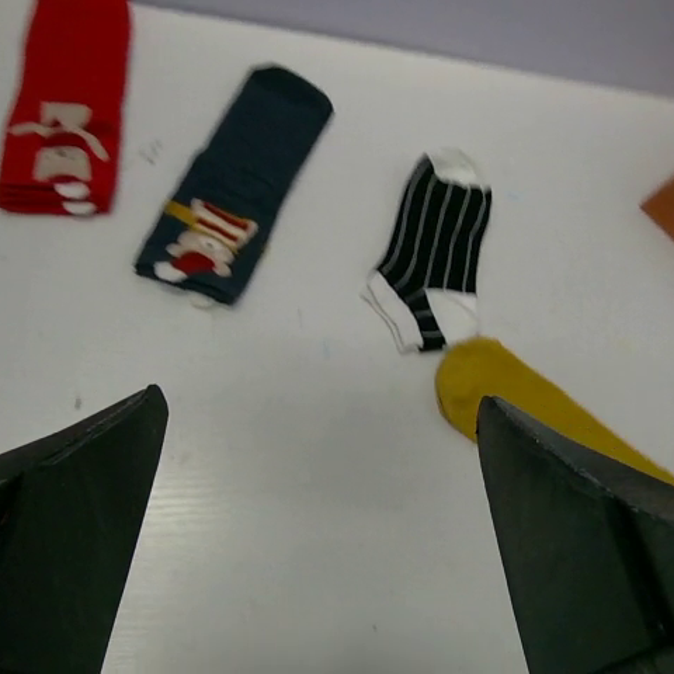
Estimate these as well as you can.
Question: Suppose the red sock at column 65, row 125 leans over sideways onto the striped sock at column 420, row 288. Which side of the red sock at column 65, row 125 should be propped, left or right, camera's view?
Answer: right

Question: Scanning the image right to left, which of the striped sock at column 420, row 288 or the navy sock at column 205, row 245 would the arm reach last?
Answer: the navy sock

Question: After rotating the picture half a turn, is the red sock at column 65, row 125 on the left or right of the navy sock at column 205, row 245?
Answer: right

